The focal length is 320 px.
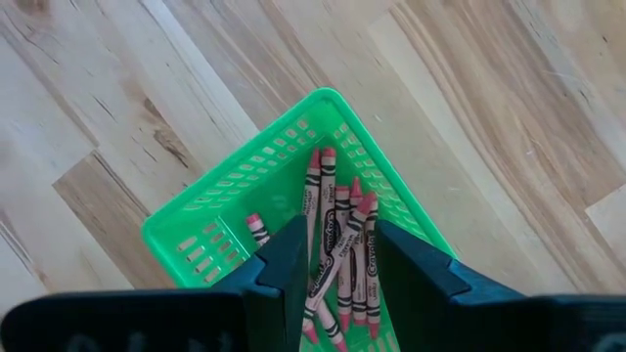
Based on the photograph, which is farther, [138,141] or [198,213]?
[138,141]

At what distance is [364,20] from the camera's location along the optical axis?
0.189 metres

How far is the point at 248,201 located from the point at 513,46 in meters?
0.185

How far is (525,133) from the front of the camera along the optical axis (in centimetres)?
19.2

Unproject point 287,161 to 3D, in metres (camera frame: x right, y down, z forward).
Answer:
(-0.020, -0.009, 0.196)

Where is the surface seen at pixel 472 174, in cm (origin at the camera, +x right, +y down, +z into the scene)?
(9.4, -0.2, 19.5)

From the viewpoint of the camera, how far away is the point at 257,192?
199 mm

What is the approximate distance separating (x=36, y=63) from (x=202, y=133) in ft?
0.378

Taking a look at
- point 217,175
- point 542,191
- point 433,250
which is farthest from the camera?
point 542,191

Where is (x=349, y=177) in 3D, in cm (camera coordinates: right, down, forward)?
(1.8, 0.0, 19.5)

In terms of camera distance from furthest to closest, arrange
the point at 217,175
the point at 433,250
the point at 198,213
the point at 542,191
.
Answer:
the point at 542,191
the point at 198,213
the point at 217,175
the point at 433,250

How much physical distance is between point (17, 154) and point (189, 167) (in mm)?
115

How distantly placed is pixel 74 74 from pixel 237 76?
0.105 m

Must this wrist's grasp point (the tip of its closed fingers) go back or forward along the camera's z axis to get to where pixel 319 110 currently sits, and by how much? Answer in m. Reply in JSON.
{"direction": "forward", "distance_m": 0.040}

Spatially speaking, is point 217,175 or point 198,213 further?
point 198,213

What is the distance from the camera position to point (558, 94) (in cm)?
18.8

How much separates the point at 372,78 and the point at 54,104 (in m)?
0.203

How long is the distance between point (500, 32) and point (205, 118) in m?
0.186

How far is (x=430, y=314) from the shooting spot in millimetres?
66

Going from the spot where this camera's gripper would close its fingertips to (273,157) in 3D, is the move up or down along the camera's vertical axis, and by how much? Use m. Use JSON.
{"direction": "up", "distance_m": 0.029}

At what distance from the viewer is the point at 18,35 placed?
0.198 m

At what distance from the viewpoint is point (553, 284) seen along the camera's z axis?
19.9 cm

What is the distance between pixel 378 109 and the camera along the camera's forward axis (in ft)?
0.636

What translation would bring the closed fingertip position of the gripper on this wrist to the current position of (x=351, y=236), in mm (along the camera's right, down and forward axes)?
(8, 16, 78)

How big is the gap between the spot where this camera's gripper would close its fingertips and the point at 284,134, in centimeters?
6.3

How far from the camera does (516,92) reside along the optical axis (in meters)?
0.189

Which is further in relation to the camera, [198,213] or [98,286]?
[98,286]
